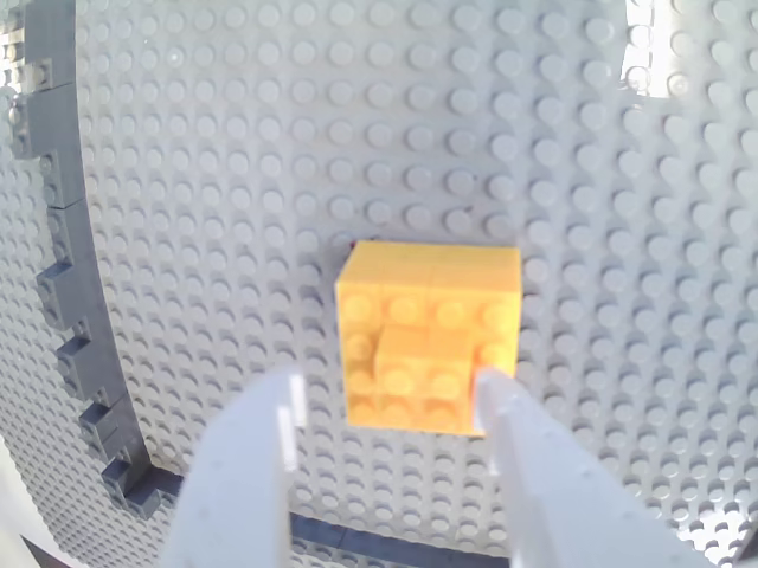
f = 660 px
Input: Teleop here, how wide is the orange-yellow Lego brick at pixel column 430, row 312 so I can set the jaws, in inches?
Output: 1.3 inches
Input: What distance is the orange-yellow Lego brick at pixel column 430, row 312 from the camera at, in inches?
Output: 4.5 inches
